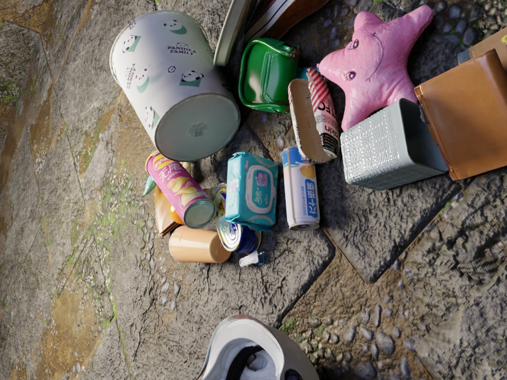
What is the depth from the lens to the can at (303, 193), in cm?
79.9
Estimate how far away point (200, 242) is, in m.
0.942
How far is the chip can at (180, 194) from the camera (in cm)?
98.5
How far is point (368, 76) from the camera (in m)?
0.679
